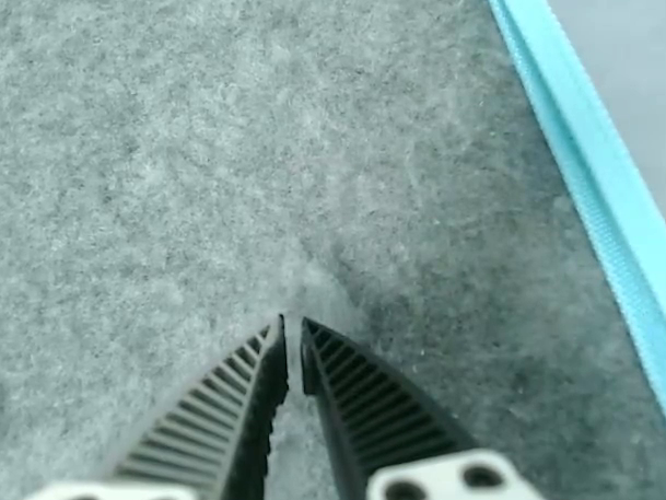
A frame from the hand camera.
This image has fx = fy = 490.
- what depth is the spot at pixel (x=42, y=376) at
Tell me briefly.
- The spot at pixel (x=42, y=376) is at a depth of 17.2 centimeters.
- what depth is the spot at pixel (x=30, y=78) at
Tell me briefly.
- The spot at pixel (x=30, y=78) is at a depth of 20.8 centimeters.
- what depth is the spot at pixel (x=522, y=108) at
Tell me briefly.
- The spot at pixel (x=522, y=108) is at a depth of 16.6 centimeters.
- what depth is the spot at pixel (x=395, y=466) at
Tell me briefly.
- The spot at pixel (x=395, y=466) is at a depth of 8.1 centimeters.
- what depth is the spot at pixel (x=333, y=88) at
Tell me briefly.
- The spot at pixel (x=333, y=88) is at a depth of 18.1 centimeters.
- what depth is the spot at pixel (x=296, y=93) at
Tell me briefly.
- The spot at pixel (x=296, y=93) is at a depth of 18.3 centimeters.
